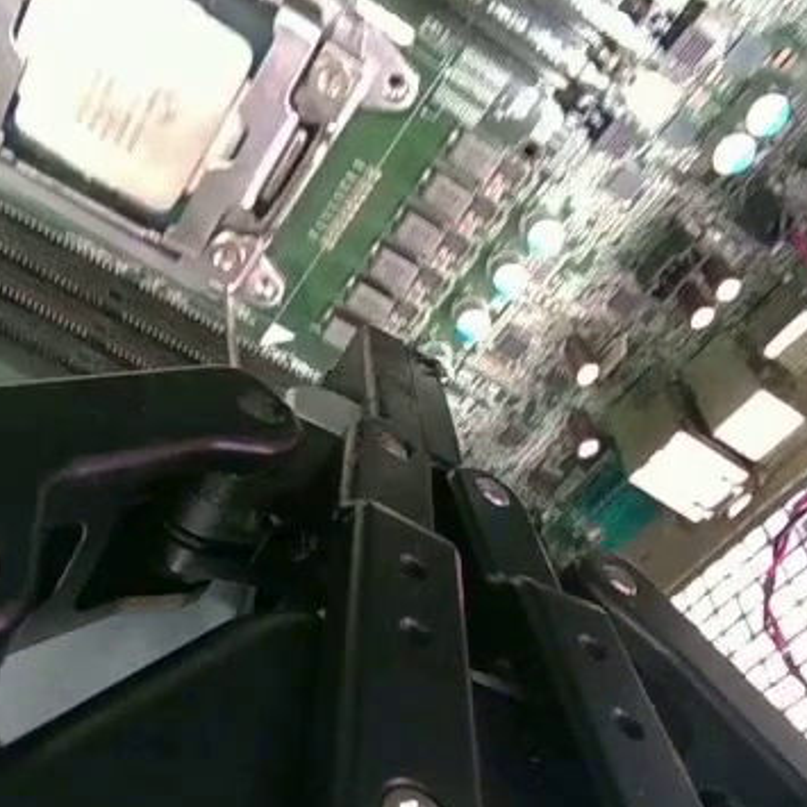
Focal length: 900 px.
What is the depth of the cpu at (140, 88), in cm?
17.9
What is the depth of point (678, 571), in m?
0.218
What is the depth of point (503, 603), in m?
0.101
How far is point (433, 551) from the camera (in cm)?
9.6
